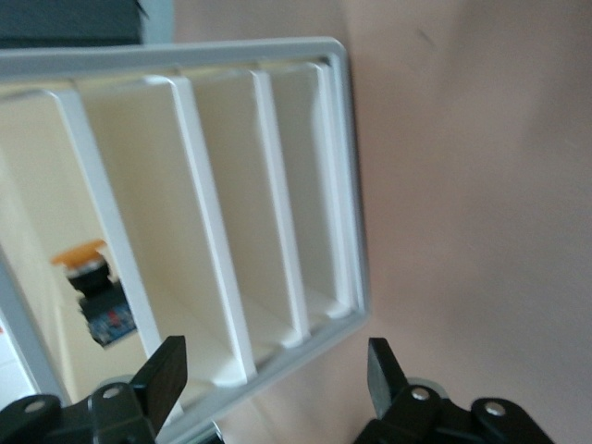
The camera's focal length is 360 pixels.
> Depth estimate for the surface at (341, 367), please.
Approx. 47.6 cm
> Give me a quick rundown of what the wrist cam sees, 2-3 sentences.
A pale tray with a grey rim and several divided compartments sits on a brownish-pink surface. The leftmost visible compartment has a small part with an orange top and a dark body, while the others in view look empty. Two black gripper fingers show along the bottom edge.
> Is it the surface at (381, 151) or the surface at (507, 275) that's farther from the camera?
The surface at (381, 151)
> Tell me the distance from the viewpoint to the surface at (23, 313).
Approx. 21.7 cm
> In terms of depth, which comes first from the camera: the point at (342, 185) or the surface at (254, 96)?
The surface at (254, 96)
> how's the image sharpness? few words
Soft, somewhat blurry
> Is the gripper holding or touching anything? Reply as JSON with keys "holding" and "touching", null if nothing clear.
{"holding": null, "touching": null}
